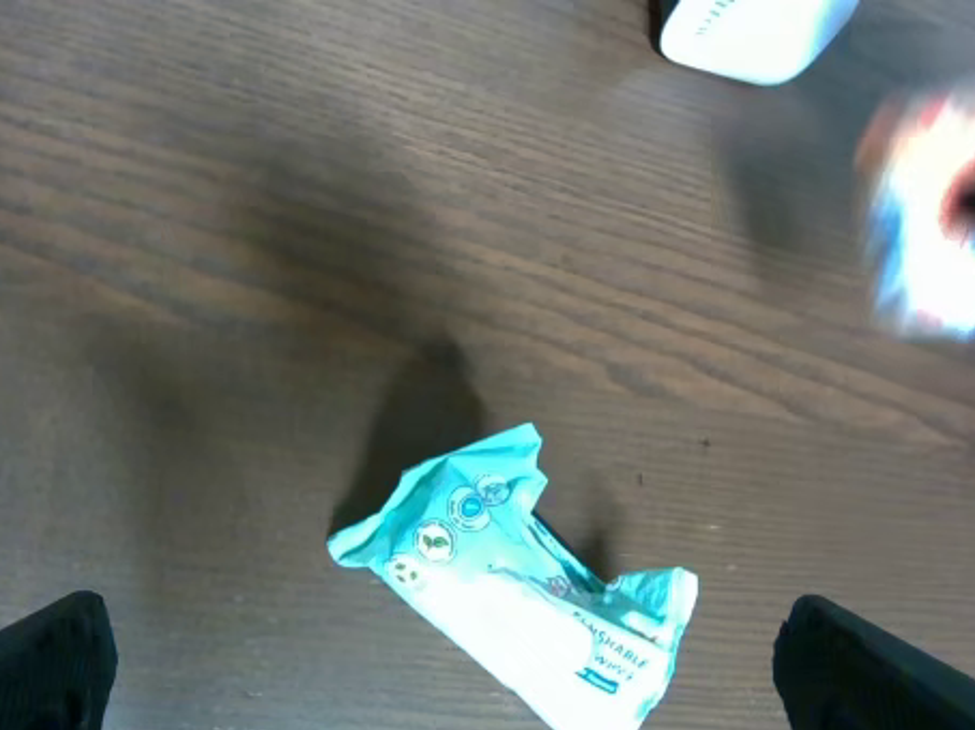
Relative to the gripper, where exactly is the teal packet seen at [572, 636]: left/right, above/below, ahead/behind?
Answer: Move the gripper 0.040 m to the right, 0.089 m down and 0.086 m forward.
